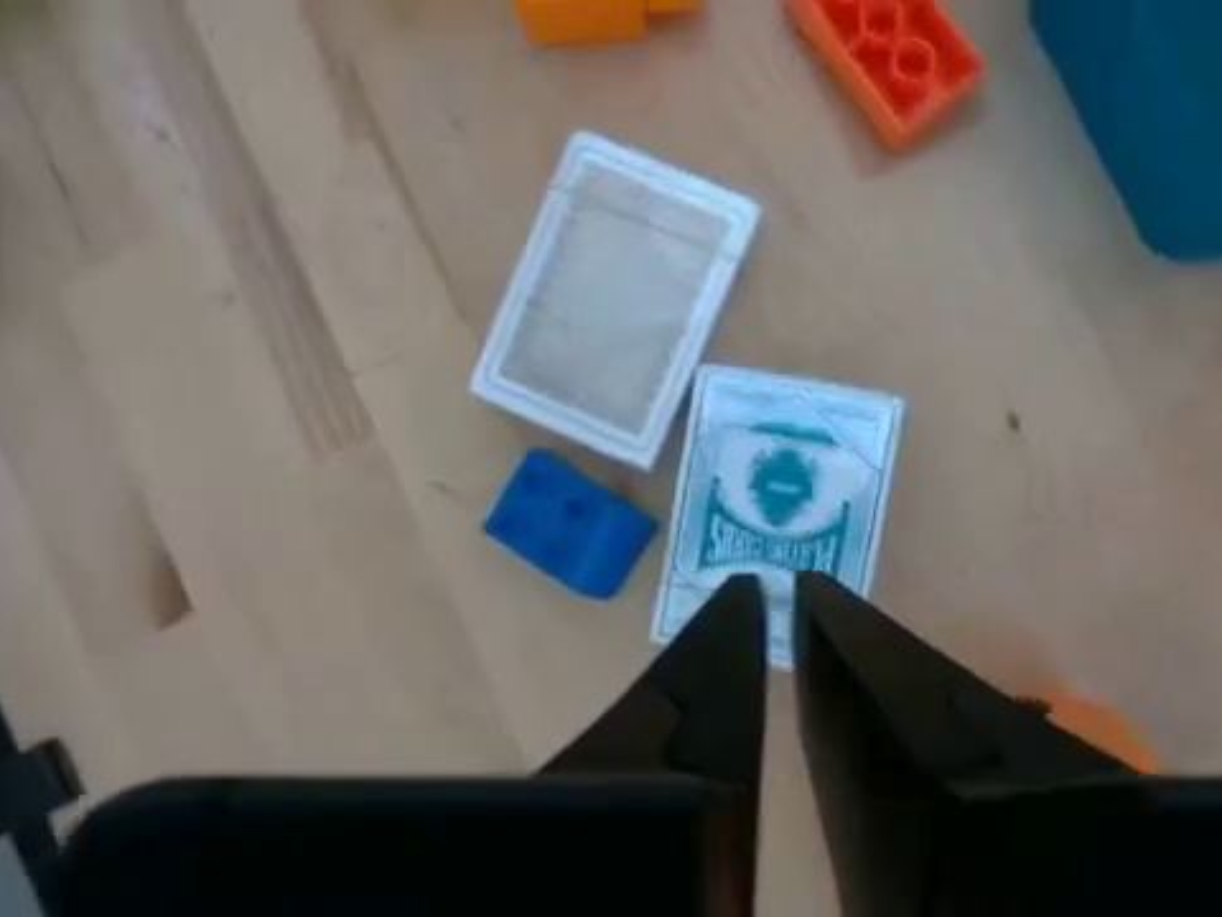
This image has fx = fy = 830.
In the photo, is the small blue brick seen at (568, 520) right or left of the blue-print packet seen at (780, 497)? left
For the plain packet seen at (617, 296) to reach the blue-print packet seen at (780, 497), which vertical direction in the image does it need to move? down
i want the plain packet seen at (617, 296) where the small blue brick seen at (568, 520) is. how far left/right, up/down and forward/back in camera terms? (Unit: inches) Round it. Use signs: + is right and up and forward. -1, -3, 0
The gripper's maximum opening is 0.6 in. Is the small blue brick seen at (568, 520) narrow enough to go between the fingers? no
